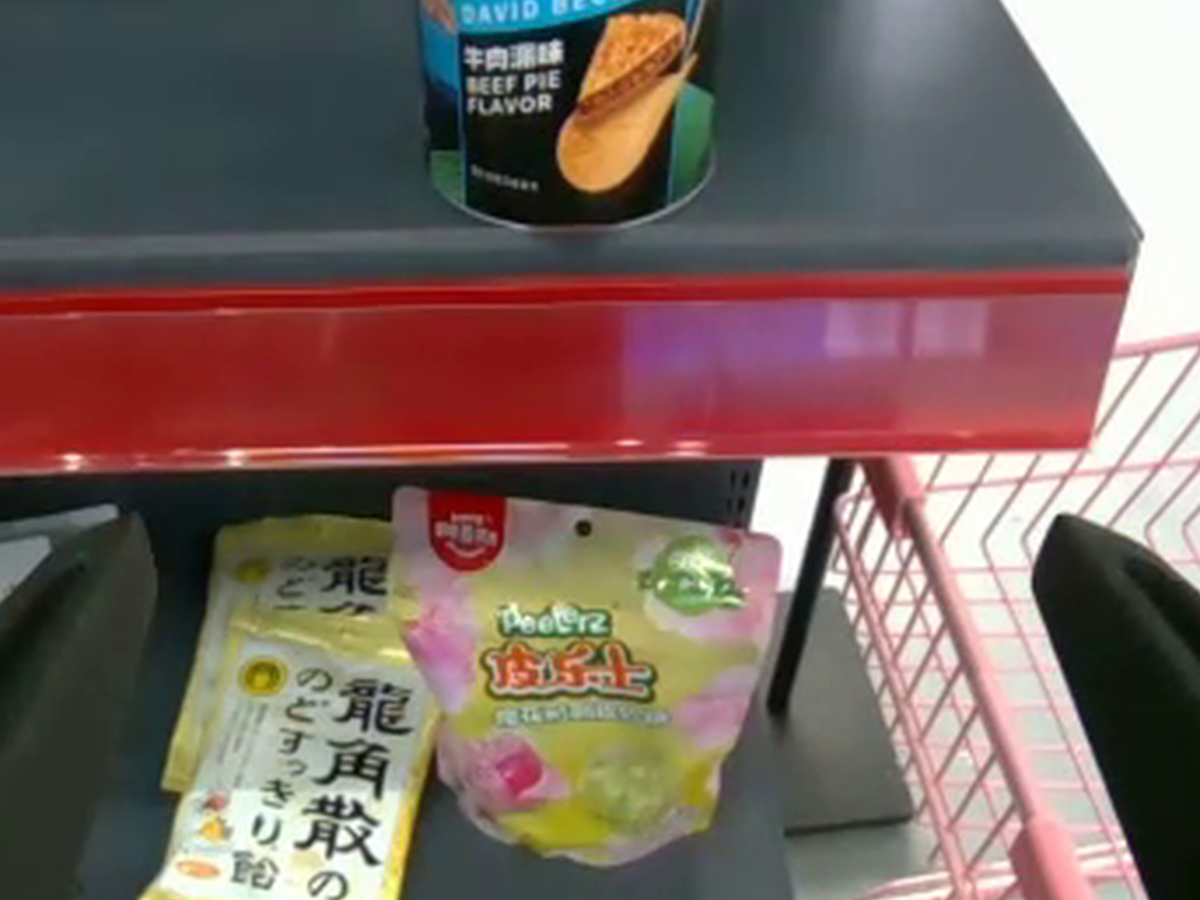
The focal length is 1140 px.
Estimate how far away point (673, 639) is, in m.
0.52
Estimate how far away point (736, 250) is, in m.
0.25
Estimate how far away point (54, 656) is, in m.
0.10
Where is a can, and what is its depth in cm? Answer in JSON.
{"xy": [568, 50], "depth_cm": 22.4}
